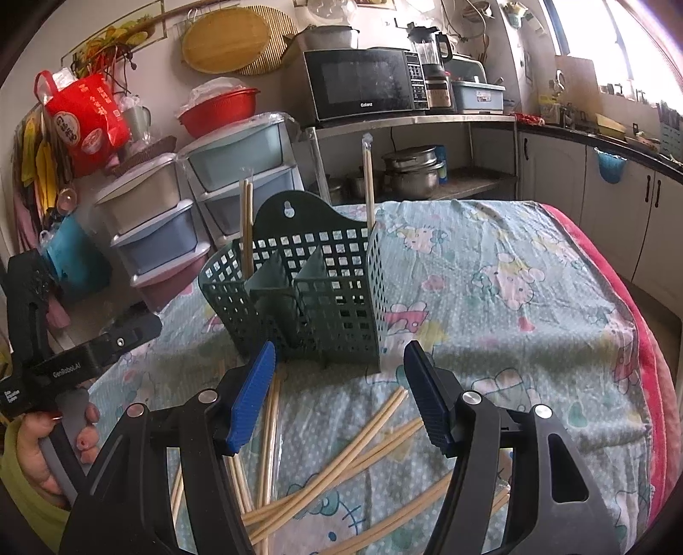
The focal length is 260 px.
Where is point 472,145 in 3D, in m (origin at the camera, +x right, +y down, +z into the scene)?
(0.853, -0.864, 1.362)

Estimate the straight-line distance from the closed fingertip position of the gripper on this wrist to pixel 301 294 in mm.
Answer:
95

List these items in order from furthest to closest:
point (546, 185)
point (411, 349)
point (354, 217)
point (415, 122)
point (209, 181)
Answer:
1. point (546, 185)
2. point (415, 122)
3. point (209, 181)
4. point (354, 217)
5. point (411, 349)

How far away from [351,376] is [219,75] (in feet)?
3.833

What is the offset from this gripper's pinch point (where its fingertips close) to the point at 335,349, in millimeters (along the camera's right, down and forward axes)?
(-5, 30, 119)

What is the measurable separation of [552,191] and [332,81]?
4.000 ft

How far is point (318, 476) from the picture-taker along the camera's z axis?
0.163 meters

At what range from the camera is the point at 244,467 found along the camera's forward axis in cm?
17.5

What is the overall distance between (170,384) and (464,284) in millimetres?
405

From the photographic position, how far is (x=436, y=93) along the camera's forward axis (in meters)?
0.809

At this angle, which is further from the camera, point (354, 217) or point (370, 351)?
point (354, 217)

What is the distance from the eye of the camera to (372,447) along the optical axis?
0.585ft

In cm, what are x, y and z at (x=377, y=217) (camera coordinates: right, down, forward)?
(8.3, -13.9, 56.1)

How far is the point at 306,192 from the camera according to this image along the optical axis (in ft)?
0.790

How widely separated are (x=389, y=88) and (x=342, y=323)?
90.1 cm

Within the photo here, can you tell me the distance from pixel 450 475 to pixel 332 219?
0.806 feet

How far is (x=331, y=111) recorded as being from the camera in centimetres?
70.8

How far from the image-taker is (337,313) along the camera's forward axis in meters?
0.219

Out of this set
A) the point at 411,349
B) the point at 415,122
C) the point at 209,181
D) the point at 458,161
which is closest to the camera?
the point at 411,349

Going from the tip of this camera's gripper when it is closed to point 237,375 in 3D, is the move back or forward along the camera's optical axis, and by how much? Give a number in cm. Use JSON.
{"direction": "back", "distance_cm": 3.9}

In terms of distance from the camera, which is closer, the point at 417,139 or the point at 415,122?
the point at 415,122

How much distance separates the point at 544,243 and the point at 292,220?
415 mm

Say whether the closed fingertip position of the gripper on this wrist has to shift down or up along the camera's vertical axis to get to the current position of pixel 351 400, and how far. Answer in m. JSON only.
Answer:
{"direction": "down", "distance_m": 0.072}

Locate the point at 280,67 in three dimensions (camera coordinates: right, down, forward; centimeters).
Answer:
(-24.7, -90.1, 81.5)

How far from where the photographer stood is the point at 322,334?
0.785 feet

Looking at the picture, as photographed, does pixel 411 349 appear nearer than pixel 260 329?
Yes

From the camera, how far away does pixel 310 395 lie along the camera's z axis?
0.234 m
